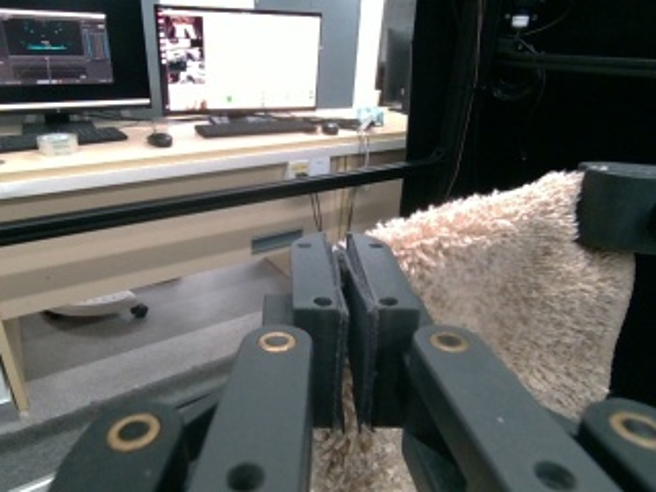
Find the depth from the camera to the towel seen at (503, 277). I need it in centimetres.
about 15.0 centimetres
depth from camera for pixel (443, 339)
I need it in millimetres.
about 73 millimetres
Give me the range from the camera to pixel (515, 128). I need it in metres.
about 1.462 metres
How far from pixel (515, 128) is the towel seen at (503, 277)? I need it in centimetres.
about 146.8 centimetres
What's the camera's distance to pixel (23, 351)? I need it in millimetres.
about 1515 millimetres
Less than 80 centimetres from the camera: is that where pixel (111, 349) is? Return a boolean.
false
